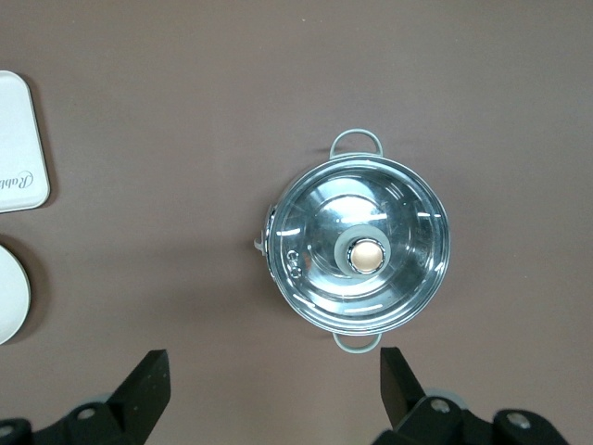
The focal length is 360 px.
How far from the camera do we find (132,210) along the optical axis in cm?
60.0

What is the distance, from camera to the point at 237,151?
59.0 cm

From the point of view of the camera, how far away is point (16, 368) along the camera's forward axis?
0.63 metres

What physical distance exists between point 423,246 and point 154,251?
1.433 ft

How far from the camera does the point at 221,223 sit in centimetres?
60.3

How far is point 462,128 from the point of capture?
587 millimetres

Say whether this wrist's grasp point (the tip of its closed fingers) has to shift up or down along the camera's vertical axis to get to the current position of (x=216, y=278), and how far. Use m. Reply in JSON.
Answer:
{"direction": "down", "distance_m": 0.034}

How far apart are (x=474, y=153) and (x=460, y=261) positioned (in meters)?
0.18

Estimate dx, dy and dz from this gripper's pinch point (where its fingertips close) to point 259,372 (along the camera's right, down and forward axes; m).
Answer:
(-0.058, 0.202, 0.468)

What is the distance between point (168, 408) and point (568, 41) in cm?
91.6

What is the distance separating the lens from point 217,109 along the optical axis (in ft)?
1.91

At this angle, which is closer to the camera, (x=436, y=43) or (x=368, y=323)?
(x=368, y=323)

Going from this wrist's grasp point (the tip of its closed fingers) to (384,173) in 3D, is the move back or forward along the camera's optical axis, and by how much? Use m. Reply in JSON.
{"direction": "forward", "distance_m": 0.323}

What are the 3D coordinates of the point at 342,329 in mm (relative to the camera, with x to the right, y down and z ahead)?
(59, 144, 487)

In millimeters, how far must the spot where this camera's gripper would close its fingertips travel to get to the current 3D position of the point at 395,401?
59

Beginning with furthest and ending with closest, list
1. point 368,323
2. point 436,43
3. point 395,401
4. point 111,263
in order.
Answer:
point 111,263 → point 436,43 → point 368,323 → point 395,401

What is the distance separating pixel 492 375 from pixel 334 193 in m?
0.44

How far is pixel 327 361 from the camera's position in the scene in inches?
24.84

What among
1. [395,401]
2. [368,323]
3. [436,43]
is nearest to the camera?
[395,401]

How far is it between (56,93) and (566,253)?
0.90m

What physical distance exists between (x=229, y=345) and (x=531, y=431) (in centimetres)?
58.8

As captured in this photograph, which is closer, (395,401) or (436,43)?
(395,401)

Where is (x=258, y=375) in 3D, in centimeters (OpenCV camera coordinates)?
(-7.2, 26.9, 63.3)

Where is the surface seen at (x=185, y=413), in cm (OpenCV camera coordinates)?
(-20.3, 34.0, 64.0)

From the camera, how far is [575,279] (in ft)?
2.02

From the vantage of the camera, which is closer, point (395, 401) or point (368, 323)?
point (395, 401)

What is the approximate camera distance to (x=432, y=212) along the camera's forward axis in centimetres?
49.5
